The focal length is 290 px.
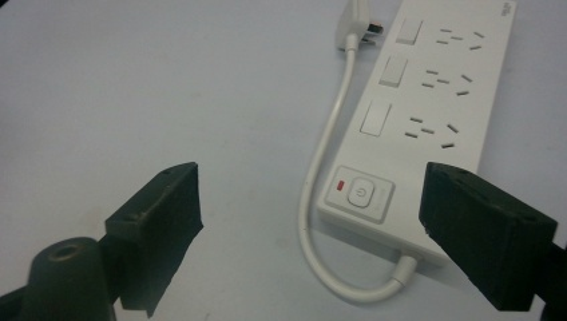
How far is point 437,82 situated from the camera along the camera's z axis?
8.24 inches

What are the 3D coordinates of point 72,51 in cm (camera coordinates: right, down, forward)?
(-26.5, -13.7, 36.4)

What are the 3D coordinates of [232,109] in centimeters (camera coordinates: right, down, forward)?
(-4.7, -4.7, 27.0)

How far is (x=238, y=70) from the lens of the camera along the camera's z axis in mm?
289

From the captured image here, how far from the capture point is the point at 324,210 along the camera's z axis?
0.614 ft

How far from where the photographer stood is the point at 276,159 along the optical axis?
237mm

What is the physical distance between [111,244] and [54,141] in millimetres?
312

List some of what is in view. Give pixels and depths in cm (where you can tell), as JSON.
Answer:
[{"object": "white plug", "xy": [359, 26], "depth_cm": 24.3}, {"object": "small red indicator", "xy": [341, 186], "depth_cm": 18.8}, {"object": "short white cable", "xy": [305, 201]}]

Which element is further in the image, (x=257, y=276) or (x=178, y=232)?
(x=257, y=276)

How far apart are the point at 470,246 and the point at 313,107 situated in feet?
0.622

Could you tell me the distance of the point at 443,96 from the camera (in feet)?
0.668

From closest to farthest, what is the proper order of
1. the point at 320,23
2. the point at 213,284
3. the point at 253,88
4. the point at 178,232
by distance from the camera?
the point at 178,232 → the point at 213,284 → the point at 253,88 → the point at 320,23

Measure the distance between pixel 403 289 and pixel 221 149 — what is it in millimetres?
172

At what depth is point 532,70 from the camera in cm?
22.6

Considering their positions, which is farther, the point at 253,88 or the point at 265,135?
the point at 253,88

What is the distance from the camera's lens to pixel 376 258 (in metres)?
0.190

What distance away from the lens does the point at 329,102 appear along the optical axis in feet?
0.823

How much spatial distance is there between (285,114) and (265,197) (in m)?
0.076
